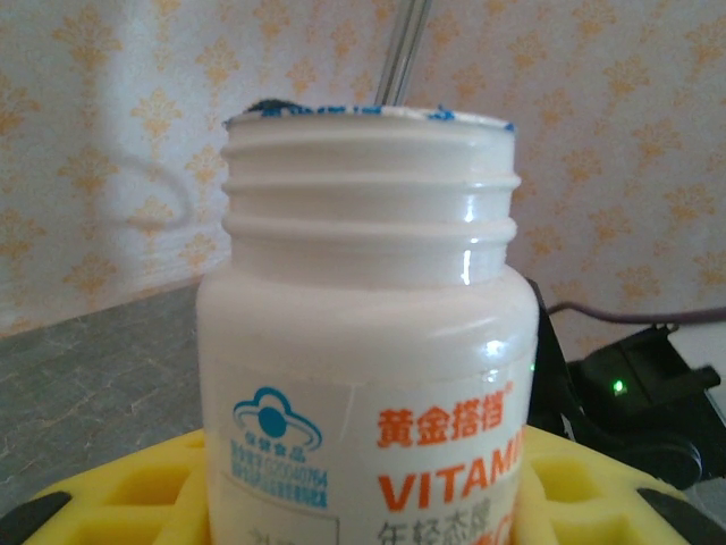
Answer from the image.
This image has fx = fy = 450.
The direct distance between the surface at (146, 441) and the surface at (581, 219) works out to 62.8 cm.
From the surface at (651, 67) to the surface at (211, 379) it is 71.2 cm.
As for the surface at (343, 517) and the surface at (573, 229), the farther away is the surface at (573, 229).
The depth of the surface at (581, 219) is 66.2 cm.
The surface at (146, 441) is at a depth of 38.6 cm.
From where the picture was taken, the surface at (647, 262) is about 62.5 cm away.
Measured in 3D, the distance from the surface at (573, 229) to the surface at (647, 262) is 10.8 cm.
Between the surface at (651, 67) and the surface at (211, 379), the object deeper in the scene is the surface at (651, 67).
